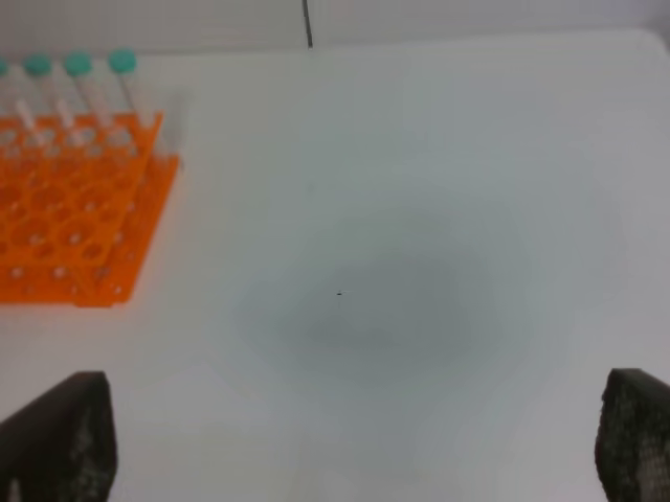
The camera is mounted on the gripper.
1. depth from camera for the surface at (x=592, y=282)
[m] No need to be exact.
It's roughly 0.45 m from the lens.
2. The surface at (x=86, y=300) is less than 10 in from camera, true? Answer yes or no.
no
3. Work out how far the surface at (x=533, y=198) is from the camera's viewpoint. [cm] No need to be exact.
Depth: 51 cm.
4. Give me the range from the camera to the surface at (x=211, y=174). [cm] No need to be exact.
The camera is 57 cm from the surface at (x=211, y=174).
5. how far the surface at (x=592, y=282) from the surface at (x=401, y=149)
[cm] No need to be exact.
Close to 21 cm.
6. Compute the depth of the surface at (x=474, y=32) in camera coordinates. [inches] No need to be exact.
It's 27 in away.
